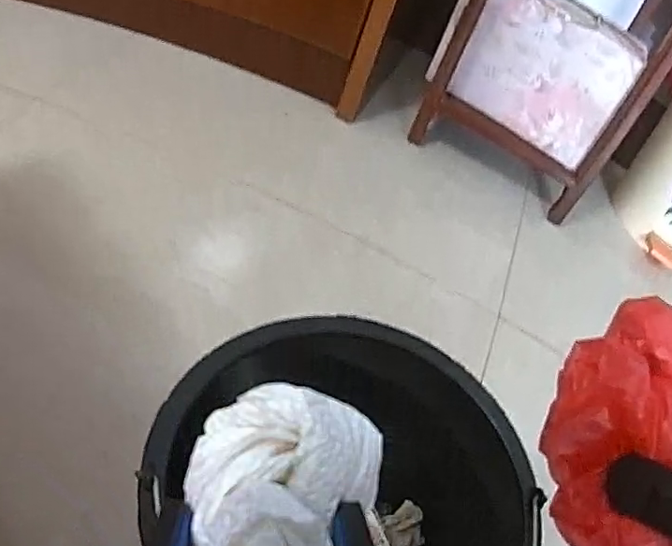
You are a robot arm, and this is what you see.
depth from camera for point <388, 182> 34.6 inches, roughly.
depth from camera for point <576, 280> 34.6 inches, roughly.
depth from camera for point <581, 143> 33.8 inches, roughly.
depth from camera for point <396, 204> 33.5 inches, roughly.
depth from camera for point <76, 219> 26.4 inches, roughly.
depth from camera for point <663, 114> 37.8 inches, roughly.
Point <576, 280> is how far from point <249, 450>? Just about 34.4 inches.
